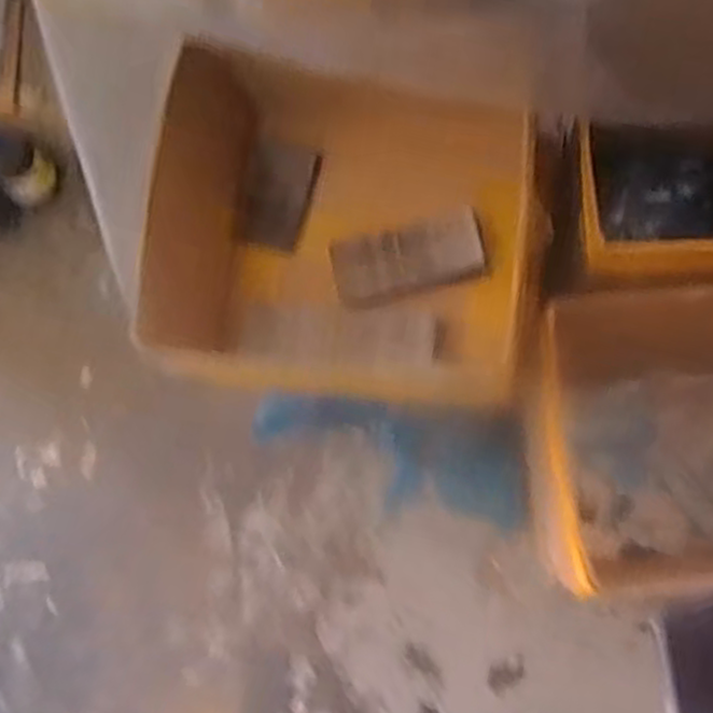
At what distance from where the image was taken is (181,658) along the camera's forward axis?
1215 millimetres

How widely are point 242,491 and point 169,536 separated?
0.132m

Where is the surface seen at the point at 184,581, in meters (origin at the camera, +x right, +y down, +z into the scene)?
(-0.249, 0.344, 1.259)

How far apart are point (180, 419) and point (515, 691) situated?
0.672 meters

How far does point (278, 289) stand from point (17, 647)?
0.788 metres

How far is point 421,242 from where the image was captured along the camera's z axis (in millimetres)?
868

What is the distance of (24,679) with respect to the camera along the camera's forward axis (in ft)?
4.254

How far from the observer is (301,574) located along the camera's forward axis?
121.7cm

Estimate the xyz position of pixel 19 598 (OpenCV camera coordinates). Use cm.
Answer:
(-51.5, 38.4, 133.9)

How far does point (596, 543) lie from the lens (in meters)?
1.072

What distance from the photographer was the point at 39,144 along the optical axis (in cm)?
139.3

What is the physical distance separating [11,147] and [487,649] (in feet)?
3.583

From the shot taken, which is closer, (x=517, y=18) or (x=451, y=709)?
(x=517, y=18)

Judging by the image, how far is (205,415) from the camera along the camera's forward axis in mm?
1336

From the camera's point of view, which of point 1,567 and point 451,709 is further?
point 1,567

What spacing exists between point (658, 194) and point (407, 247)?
41.1cm

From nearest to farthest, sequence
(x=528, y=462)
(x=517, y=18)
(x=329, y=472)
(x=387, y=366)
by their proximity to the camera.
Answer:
(x=517, y=18), (x=387, y=366), (x=528, y=462), (x=329, y=472)

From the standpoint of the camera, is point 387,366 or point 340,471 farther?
point 340,471

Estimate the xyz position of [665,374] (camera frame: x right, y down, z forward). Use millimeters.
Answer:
(444, 27, 1080)

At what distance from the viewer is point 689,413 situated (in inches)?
42.57

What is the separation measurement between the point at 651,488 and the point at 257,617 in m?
0.610

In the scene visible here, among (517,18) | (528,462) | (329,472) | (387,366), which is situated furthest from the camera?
(329,472)

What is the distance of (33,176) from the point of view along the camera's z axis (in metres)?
1.415
